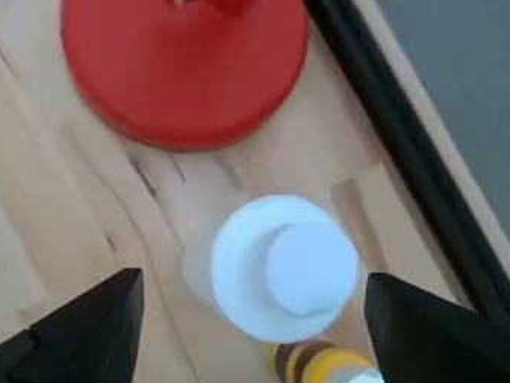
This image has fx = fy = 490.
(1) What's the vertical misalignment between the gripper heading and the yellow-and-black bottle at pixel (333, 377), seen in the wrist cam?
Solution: Down by 9.1cm.
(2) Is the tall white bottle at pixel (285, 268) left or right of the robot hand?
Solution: Right.
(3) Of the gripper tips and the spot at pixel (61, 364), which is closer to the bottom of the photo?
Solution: The spot at pixel (61, 364).
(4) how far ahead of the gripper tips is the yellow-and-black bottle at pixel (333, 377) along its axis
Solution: 8.1cm.
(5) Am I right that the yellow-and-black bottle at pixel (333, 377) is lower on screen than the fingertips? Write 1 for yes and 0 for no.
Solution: 1.
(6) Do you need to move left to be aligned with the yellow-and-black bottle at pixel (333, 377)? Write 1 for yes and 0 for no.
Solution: 0
